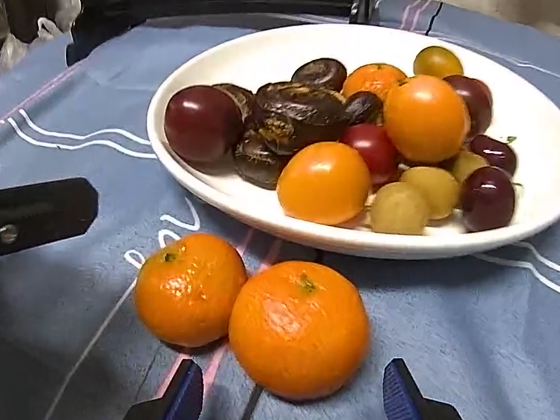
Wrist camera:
To drag the smaller orange at (186, 291) away from the biggest orange at (300, 333), should I pull it rightward in the picture? Answer: No.
If the wrinkled dark passion fruit at (297, 117) and the smaller orange at (186, 291) were packed into a tray keeping their left-to-right order from the photo, which end would the smaller orange at (186, 291) go in, right or left? Answer: Left.
Suppose the photo fades out column by column, beginning on the left. Is the white plate at (551, 160) gone before the middle of the picture? Answer: No.
